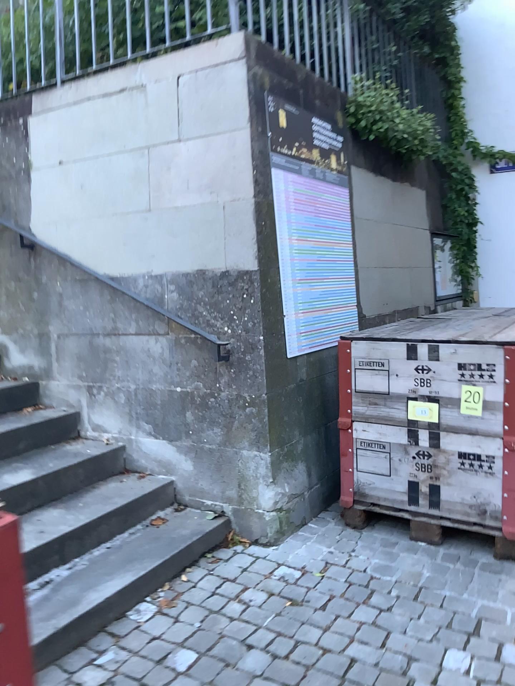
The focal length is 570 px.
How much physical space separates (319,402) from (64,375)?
4.79 feet

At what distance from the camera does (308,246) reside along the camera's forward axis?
301 centimetres

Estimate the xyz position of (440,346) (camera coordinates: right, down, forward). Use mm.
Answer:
(818, 46, 2555)

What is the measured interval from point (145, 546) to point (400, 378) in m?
1.35

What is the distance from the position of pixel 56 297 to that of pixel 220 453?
134 cm

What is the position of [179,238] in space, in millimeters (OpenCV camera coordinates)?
(-377, -478, 2820)

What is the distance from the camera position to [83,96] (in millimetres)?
3096

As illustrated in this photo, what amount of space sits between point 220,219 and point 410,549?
1740mm

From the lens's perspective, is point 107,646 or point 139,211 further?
point 139,211

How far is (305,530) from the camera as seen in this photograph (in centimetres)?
278

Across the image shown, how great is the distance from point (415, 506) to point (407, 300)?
2.09 meters

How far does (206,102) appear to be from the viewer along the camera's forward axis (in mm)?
2707

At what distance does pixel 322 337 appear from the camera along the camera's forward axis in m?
3.04

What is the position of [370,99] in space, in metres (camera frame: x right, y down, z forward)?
(0.70, -1.46, 3.54)

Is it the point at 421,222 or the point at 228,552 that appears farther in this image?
the point at 421,222

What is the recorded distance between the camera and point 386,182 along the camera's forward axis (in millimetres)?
4070

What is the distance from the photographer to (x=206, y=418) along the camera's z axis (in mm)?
2803

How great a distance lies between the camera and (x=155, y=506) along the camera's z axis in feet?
9.04

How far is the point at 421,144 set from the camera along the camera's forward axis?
4082mm

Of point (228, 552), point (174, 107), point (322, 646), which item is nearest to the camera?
point (322, 646)

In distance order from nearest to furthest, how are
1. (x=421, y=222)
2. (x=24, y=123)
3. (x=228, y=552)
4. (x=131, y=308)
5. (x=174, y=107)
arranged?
(x=228, y=552) → (x=174, y=107) → (x=131, y=308) → (x=24, y=123) → (x=421, y=222)

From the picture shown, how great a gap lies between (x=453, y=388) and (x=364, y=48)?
2.89 meters

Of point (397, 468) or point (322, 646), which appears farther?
point (397, 468)
